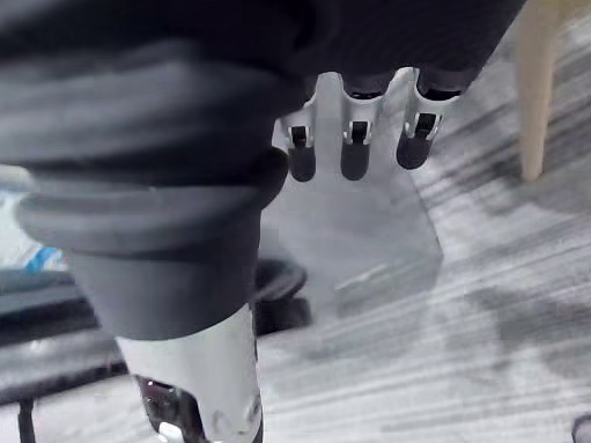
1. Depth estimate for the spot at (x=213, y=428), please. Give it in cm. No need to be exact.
about 9cm
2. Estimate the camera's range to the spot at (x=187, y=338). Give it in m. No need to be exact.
about 0.08m
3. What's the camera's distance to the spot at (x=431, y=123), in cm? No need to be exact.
about 15cm
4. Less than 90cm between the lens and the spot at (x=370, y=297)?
yes
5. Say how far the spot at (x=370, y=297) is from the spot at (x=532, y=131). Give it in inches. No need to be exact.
about 15in
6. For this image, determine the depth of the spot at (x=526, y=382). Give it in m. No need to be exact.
about 0.51m
